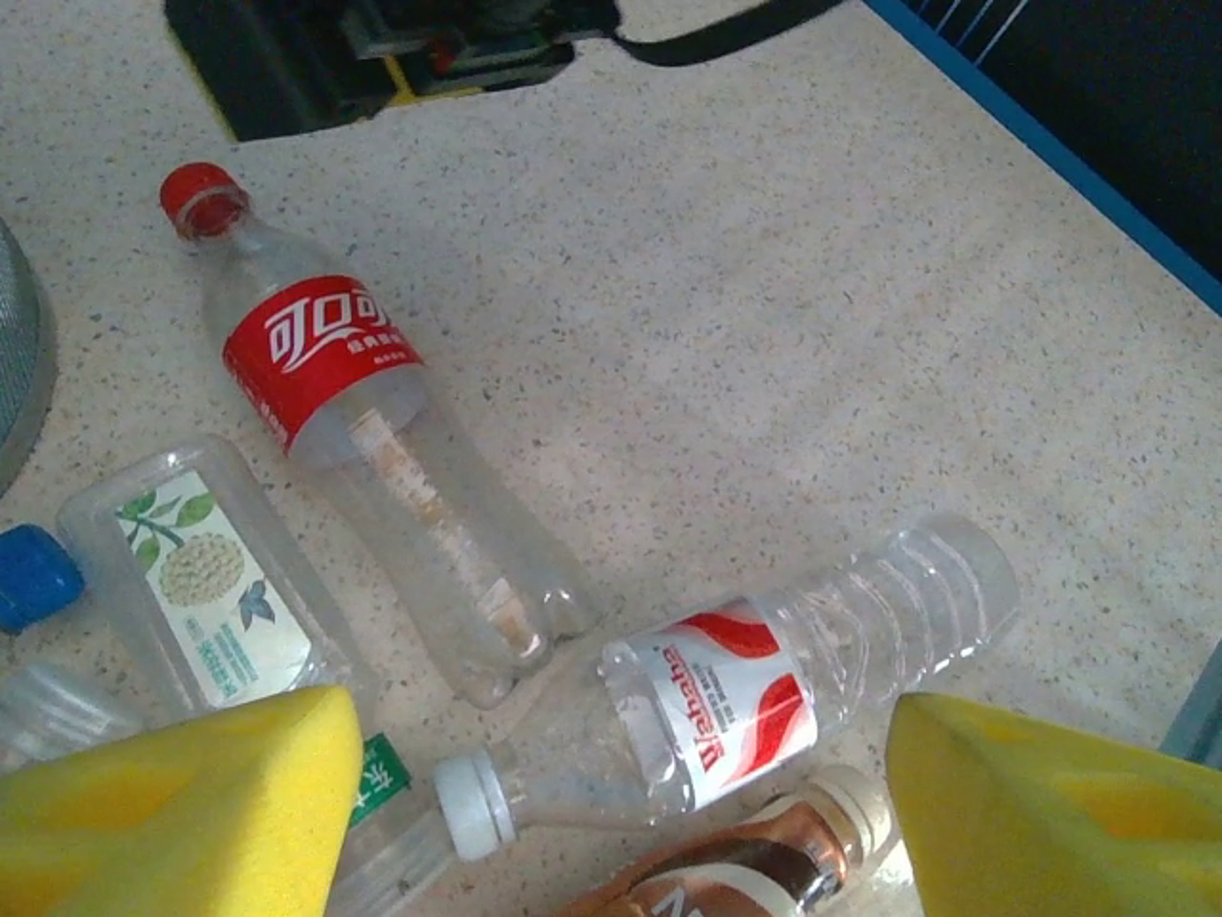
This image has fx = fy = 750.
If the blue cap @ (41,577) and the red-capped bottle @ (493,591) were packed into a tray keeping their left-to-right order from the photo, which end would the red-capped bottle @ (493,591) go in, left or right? Right
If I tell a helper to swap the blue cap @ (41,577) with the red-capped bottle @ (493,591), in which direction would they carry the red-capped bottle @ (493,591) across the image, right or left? Left
